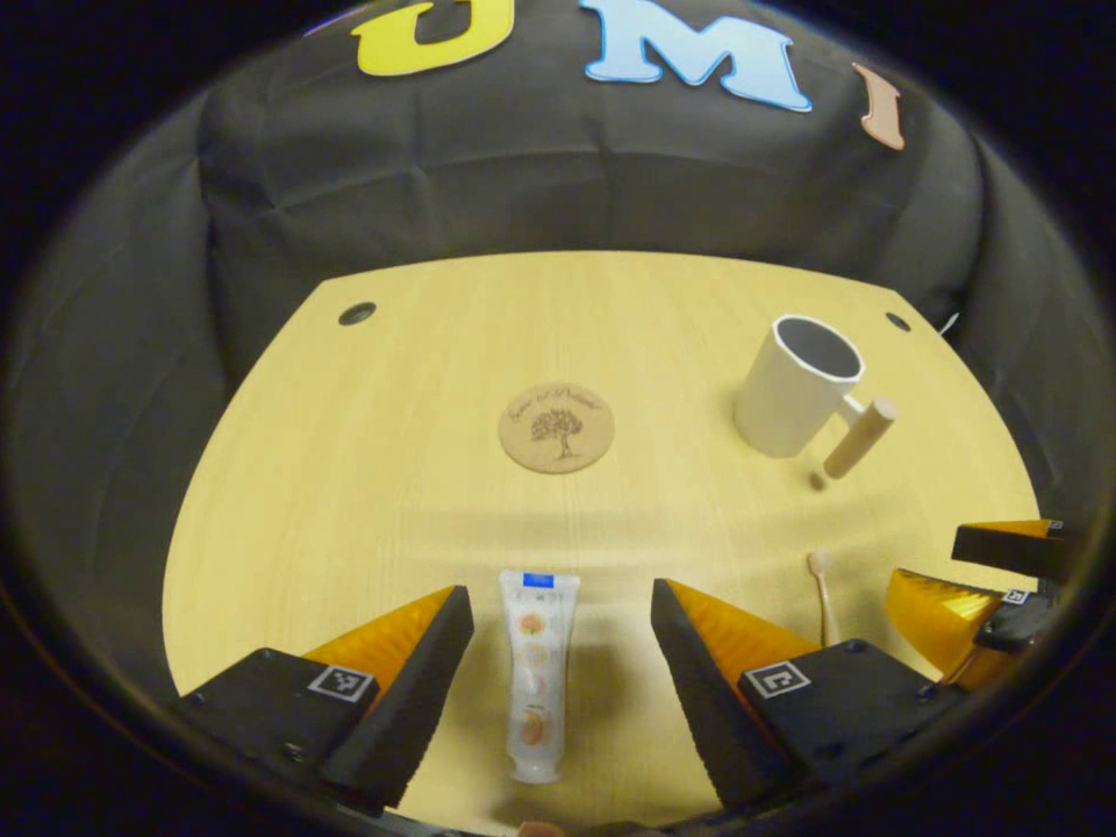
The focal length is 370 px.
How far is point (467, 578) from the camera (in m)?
0.241
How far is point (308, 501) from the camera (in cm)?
27.5
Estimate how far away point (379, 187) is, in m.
0.510
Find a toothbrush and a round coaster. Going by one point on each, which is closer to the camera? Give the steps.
Toothbrush: at (817, 556), depth ≈ 23.2 cm
Round coaster: at (558, 416), depth ≈ 33.4 cm
Comparison: 23.2 < 33.4
Closer: toothbrush
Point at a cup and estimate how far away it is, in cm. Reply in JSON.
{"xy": [807, 370], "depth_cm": 22.4}
